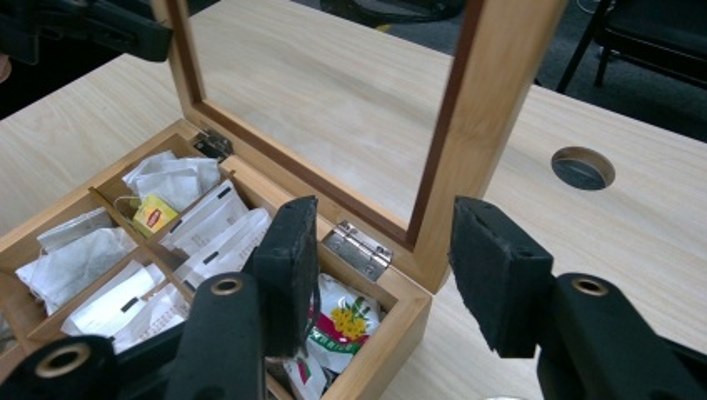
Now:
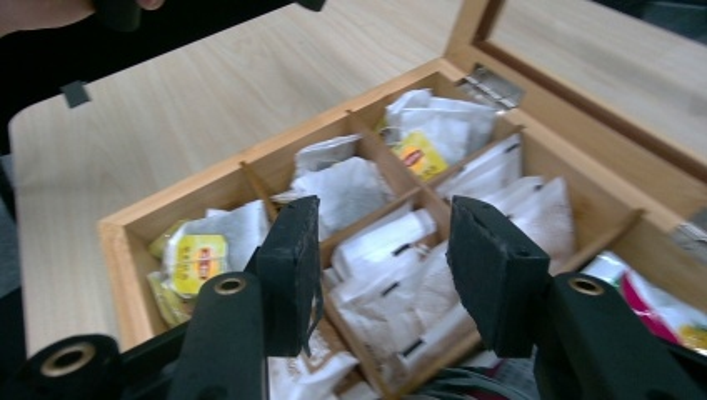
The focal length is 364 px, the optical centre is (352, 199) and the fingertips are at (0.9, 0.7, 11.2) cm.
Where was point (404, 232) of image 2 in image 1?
[135, 287]
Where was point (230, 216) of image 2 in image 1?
out of view
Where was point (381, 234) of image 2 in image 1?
[111, 295]
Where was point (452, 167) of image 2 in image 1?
[172, 221]
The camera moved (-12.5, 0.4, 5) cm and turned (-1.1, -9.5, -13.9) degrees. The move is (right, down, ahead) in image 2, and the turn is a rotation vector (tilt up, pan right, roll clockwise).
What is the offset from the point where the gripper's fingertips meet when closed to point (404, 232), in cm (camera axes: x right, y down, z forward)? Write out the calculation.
In image 1: (135, 287)
Lens distortion: small
Without the rotation = (135, 287) rotated by (1.1, 9.5, 13.9) degrees = (198, 230)
Parallax in x = 198 - 404 = -206 px
Pixels from centre = 198 - 352 = -154 px
Depth = (focal length * move right - pixels from centre * move ahead) / parallax = (364 * (-12.5) - (-154) * 5) / (-206) = (-4550 - (-770)) / (-206) = -3780 / (-206) = 18.3 cm
Right of the camera = (x - centre x) * depth / focal length = (404 - 352) * 18.3 / 364 = 2.6 cm
Down from the camera = (y - centre y) * depth / focal length = (232 - 199) * 18.3 / 364 = 1.7 cm
From the fingertips = (right, down, depth) - fingertips = (2.6, 1.7, 18.3) - (0.9, 0.7, 11.2) = (1.7, 1.0, 7.1) cm
Is that point where the fingertips would close? no
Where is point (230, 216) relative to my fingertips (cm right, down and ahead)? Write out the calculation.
In image 1: out of view, so can't triangulate
Estimated depth ~ 18.2 cm
Right of the camera = (x - centre x) * depth / focal length = (230 - 352) * 18.2 / 364 = -6.1 cm
Down from the camera = (y - centre y) * depth / focal length = (216 - 199) * 18.2 / 364 = 0.8 cm
From the fingertips = (right, down, depth) - fingertips = (-6.1, 0.8, 18.2) - (0.9, 0.7, 11.2) = (-7.0, 0.1, 7.0) cm
Is that point where the fingertips would close? no
